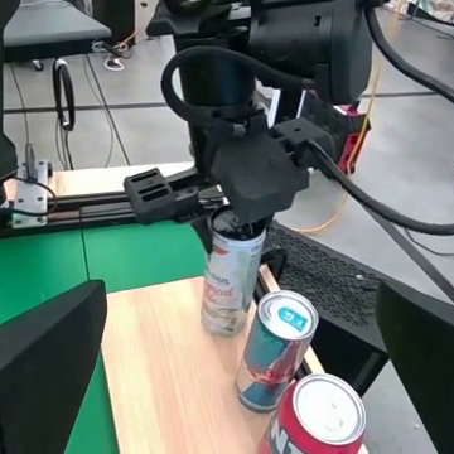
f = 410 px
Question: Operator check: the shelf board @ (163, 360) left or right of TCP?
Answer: left

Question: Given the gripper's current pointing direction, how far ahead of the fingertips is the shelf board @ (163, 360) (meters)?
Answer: 0.279

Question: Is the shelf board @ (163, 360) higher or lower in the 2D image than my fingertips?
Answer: lower

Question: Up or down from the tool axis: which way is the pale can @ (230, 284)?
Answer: down

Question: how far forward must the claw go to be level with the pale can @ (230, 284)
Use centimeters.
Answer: 27.4

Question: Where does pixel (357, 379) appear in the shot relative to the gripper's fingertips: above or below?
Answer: below

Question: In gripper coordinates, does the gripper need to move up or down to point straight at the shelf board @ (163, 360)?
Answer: down

